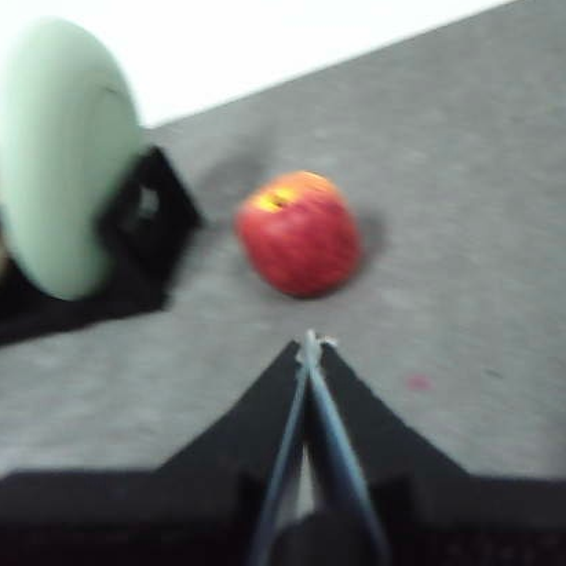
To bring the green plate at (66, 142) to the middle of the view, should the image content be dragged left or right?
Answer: Right.
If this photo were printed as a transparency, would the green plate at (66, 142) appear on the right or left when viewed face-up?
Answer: Left.
